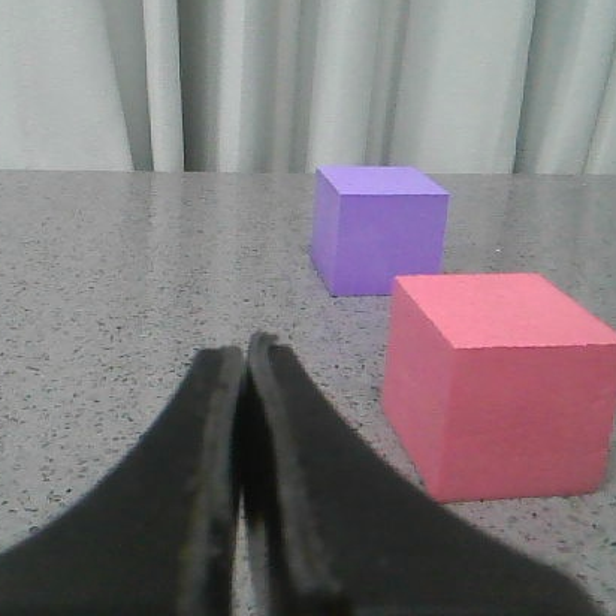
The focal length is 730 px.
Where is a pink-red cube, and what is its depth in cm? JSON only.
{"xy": [504, 377], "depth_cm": 23.6}
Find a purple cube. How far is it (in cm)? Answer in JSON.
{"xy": [379, 216], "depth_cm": 39.3}
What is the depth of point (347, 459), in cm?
8.1
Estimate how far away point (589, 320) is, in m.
0.253
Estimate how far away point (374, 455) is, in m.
0.083
